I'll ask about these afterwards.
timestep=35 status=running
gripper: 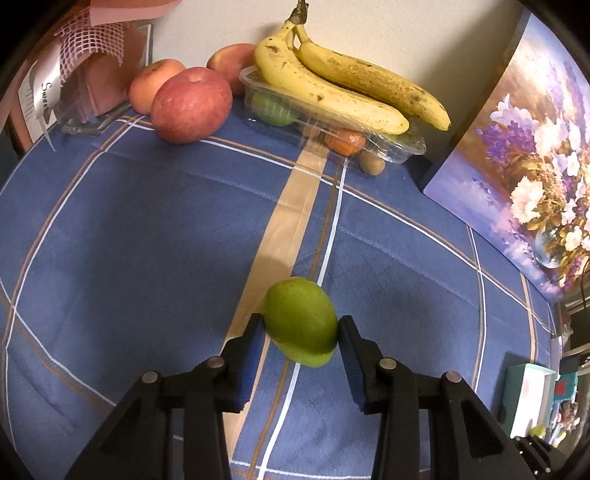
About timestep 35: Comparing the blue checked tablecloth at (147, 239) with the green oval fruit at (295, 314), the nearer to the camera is the green oval fruit.
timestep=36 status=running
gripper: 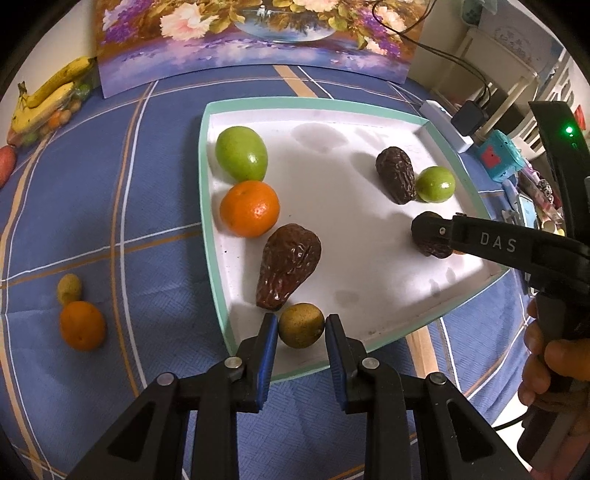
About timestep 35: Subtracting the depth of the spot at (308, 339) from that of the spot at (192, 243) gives 4 centimeters.
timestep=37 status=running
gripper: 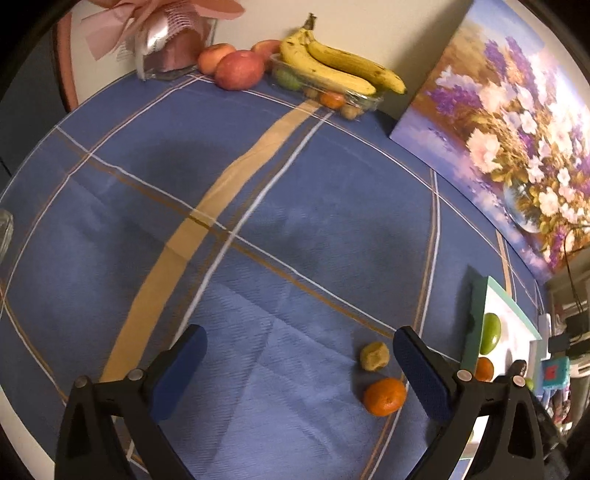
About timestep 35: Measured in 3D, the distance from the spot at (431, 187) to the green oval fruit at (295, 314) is 23 centimeters.
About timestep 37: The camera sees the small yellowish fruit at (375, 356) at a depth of 16 centimeters.
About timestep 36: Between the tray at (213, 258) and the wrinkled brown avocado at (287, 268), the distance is 4 centimeters.
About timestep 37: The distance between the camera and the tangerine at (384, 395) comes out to 14 centimeters.
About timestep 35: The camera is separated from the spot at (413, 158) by 27 centimeters.
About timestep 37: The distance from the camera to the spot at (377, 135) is 31 centimeters.
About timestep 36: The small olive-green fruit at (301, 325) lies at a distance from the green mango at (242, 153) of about 12 centimeters.
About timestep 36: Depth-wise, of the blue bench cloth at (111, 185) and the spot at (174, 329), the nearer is the spot at (174, 329).
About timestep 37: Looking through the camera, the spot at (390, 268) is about 21 centimeters away.
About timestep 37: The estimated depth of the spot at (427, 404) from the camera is 7 centimeters.
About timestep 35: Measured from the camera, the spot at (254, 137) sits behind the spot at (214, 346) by 8 centimeters.
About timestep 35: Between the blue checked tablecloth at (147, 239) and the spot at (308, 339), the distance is 12 centimeters.
